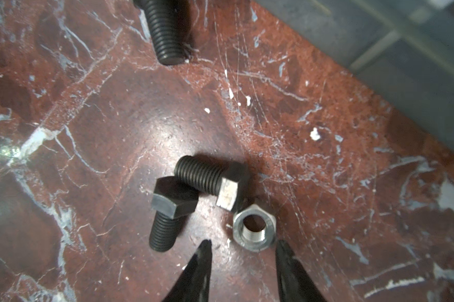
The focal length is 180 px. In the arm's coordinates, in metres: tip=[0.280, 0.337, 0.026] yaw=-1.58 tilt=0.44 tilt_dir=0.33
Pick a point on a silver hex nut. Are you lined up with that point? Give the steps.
Silver hex nut: at (253, 228)
Spot straight below the gripper: (240, 243)
Error right in the image: about 0.006 m
Error up in the image: about 0.003 m
Image right, in the arm's axes = (cos(yaw), sin(yaw)) = (cos(-1.58), sin(-1.58)) = (-0.009, -1.000)
Image up, in the arm's axes = (-sin(yaw), cos(yaw)) = (1.000, -0.009)
Move = error right * image right + error up * image up = 0.006 * (-0.009, -1.000) + 0.003 * (1.000, -0.009) = (0.003, -0.006) m
Goal = tip + move = (0.280, 0.337) + (0.003, -0.006) = (0.283, 0.331) m
Distance to move = sqrt(0.003^2 + (-0.006)^2) = 0.007 m
Lined up (within 0.02 m)? 0.007 < 0.02, so yes
